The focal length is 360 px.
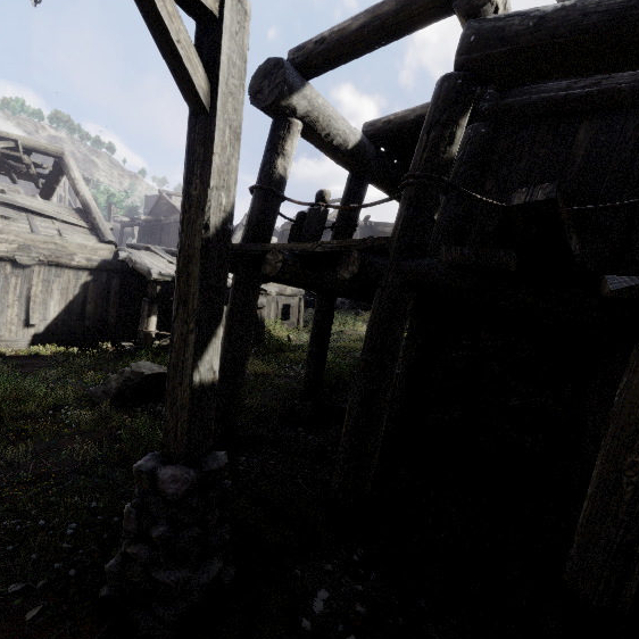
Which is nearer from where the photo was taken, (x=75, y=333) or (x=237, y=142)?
(x=237, y=142)

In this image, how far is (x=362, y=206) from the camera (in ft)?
14.2

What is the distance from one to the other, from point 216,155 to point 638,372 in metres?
3.67

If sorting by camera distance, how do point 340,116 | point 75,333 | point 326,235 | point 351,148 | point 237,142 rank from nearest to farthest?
1. point 237,142
2. point 340,116
3. point 351,148
4. point 75,333
5. point 326,235

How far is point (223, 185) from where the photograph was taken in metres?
2.82

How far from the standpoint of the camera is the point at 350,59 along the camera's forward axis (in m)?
4.71

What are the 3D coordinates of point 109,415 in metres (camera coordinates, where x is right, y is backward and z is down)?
(-3.80, -6.45, 1.75)

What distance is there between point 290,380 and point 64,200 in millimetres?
43247

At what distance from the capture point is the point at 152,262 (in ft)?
37.0

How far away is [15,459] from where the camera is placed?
4.72m

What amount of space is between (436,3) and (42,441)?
7582mm

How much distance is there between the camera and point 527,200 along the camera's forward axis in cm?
250

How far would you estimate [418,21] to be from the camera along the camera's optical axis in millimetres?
4185

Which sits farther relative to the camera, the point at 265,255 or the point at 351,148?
the point at 351,148

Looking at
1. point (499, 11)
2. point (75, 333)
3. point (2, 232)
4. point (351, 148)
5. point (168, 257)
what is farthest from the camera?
point (168, 257)

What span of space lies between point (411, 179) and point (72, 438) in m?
6.04

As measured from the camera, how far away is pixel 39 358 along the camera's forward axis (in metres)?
9.33

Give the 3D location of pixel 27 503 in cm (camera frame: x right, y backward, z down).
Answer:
(-323, -389, 204)

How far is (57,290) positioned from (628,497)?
1293cm

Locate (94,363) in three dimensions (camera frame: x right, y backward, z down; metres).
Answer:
(-5.87, -9.36, 1.17)

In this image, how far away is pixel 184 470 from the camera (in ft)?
8.92

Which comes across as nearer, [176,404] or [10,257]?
[176,404]

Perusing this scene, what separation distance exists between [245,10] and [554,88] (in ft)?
14.3
